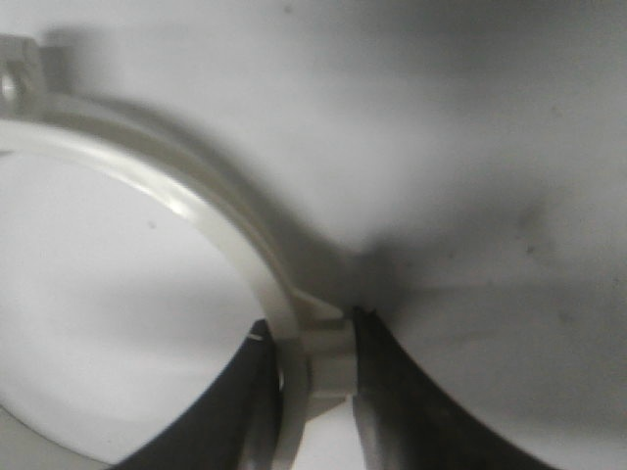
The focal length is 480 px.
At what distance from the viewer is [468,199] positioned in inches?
4.36

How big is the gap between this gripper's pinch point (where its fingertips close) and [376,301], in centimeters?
2.0

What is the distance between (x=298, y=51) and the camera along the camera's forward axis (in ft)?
0.34

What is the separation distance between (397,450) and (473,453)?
0.037ft

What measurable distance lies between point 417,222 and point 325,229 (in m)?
0.02

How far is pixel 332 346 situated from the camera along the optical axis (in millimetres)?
112

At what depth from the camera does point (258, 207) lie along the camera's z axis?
0.392 feet

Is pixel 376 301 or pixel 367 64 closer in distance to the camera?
pixel 367 64

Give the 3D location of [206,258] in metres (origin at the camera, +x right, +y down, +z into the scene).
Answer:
(-0.028, 0.009, 0.129)

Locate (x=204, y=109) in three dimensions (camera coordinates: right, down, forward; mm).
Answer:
(-25, -27, 113)

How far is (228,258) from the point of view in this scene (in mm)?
105

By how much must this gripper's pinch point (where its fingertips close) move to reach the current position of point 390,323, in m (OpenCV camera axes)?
(0.018, -0.006, 0.009)

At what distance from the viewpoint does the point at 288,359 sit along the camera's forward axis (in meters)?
0.11

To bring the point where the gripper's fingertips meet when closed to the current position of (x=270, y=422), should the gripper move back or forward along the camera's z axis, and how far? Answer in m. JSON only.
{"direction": "back", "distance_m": 0.024}

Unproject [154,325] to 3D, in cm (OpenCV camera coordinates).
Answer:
(-4.5, 2.9, 14.0)

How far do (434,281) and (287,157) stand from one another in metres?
0.05

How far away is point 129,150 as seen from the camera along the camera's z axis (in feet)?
0.33

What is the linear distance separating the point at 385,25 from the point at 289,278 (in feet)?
0.21

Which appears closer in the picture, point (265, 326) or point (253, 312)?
point (265, 326)

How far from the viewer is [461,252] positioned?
0.12 metres

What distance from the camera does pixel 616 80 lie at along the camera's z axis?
0.319 feet

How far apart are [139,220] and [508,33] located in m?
0.10

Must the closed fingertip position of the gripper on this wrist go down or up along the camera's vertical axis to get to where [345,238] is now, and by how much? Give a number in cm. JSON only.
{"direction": "up", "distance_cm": 2.8}

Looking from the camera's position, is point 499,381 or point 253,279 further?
point 499,381

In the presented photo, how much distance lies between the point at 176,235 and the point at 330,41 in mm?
62
